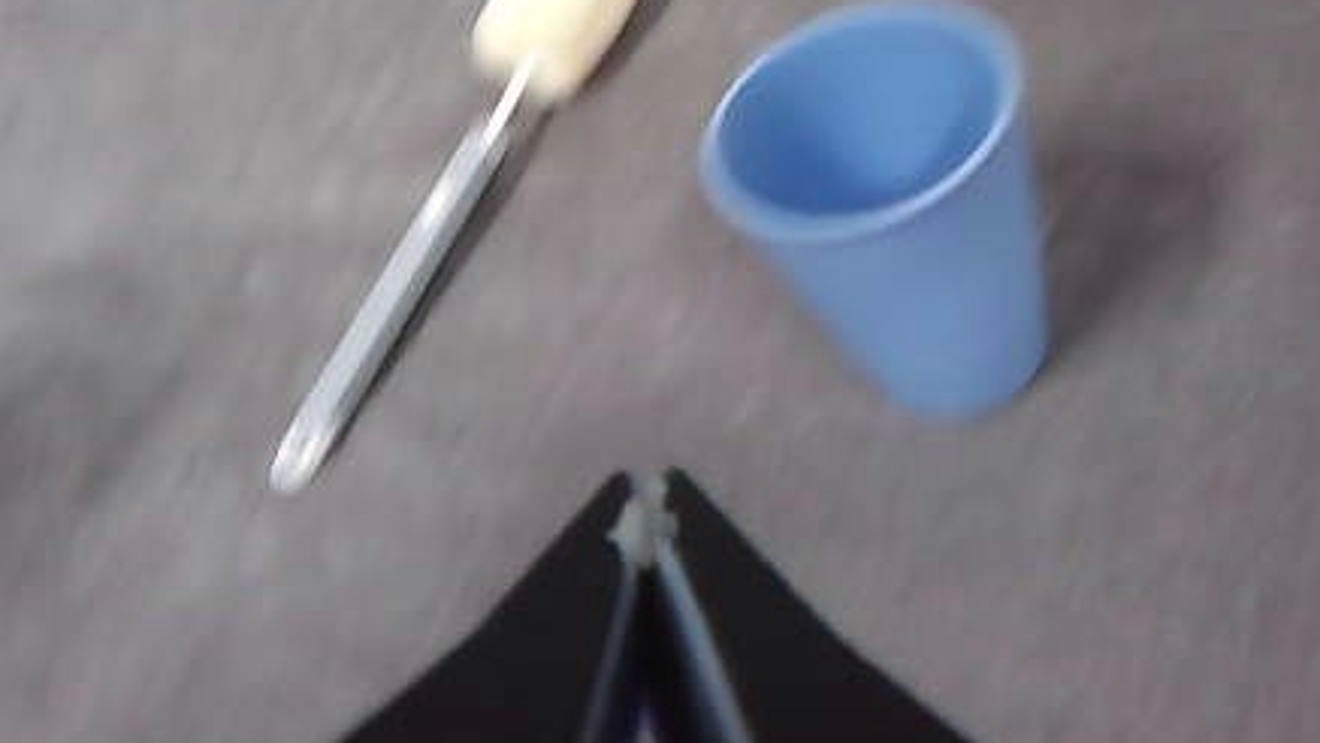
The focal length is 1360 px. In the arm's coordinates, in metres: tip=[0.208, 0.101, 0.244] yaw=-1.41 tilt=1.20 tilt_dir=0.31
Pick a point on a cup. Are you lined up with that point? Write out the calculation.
Cup: pixel (862, 155)
Where the gripper would land if it went straight down: below the image
Error right in the image ≈ 0.009 m
Error up in the image ≈ 0.232 m
Image right, in the arm's axes = (cos(yaw), sin(yaw)) = (cos(-1.41), sin(-1.41)) = (0.160, -0.987)
Image up, in the arm's axes = (-sin(yaw), cos(yaw)) = (0.987, 0.160)
Move = error right · image right + error up · image up = 0.009 · (0.160, -0.987) + 0.232 · (0.987, 0.160) = (0.230, 0.028) m
New position = tip + move = (0.208, 0.101) + (0.230, 0.028) = (0.438, 0.129) m
Length of the move = √(0.230² + 0.028²) = 0.232 m
Lined up (within 0.02 m)? 0.232 ≥ 0.02, so no
